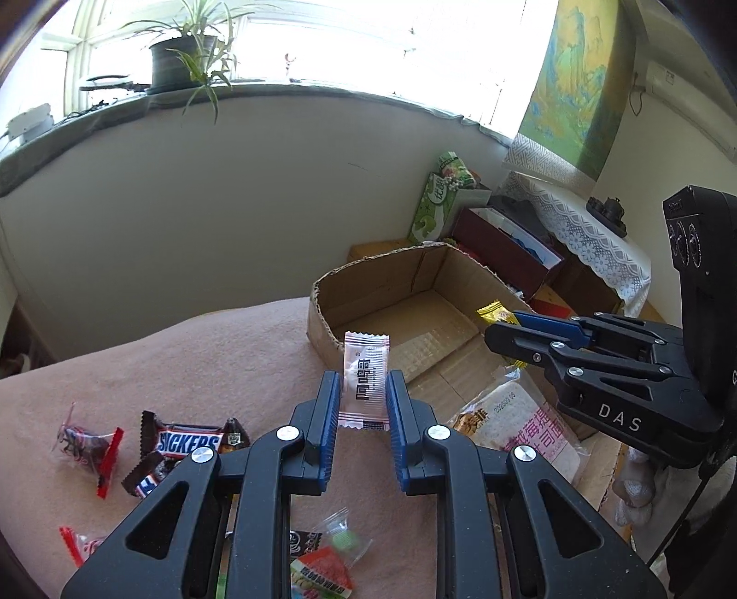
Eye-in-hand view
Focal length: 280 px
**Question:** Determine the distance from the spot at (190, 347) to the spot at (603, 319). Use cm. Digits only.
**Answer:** 31.0

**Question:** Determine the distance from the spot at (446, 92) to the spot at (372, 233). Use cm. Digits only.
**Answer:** 130.1

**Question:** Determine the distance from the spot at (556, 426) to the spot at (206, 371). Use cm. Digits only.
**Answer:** 26.3

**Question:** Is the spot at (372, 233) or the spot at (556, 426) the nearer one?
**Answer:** spot at (556, 426)

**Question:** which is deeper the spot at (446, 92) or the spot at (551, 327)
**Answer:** spot at (446, 92)

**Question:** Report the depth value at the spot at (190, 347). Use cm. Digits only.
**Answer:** 20.3

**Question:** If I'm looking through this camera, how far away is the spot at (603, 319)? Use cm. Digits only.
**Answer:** 13.8

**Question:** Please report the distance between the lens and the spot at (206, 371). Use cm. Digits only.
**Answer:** 19.2

